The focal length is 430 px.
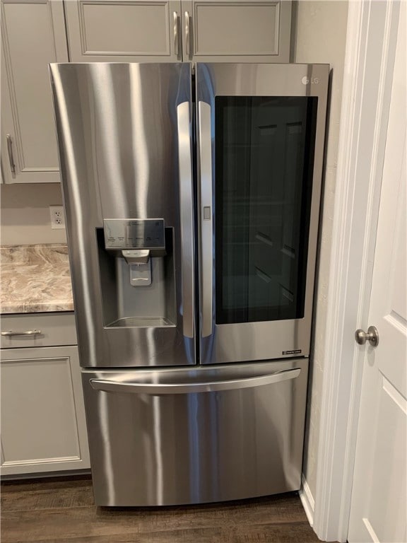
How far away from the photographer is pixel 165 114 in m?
1.40

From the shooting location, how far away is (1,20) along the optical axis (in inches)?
67.0

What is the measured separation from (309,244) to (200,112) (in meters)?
0.61

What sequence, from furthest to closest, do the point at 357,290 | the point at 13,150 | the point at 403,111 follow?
the point at 13,150 > the point at 357,290 > the point at 403,111

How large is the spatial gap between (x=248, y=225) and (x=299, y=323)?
438mm

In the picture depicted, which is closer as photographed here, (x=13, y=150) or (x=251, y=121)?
(x=251, y=121)

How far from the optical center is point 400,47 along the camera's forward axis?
1210 mm

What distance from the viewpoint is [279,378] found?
170 cm

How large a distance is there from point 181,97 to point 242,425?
1260 millimetres

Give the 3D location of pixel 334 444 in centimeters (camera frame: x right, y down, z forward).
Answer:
(49, 64, 160)

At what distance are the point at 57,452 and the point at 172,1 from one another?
1.97 meters

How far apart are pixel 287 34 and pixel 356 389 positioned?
1428mm

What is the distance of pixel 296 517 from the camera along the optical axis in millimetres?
1831

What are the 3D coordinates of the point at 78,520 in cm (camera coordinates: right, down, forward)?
(-53, 106, 183)

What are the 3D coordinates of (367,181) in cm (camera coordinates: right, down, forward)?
(52, -28, 136)

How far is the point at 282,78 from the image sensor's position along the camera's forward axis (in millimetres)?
1411

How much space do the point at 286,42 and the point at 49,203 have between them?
138 cm

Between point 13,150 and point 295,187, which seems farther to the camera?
point 13,150

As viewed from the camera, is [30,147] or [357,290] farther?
[30,147]

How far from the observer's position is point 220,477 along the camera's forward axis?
1812 millimetres

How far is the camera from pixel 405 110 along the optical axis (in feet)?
3.92

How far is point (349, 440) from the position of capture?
159 cm

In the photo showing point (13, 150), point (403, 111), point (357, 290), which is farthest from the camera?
point (13, 150)
